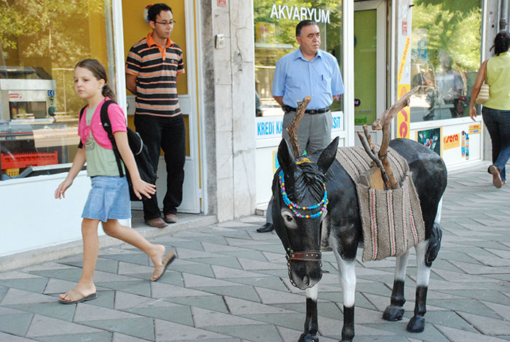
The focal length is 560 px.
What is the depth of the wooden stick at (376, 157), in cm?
326.0
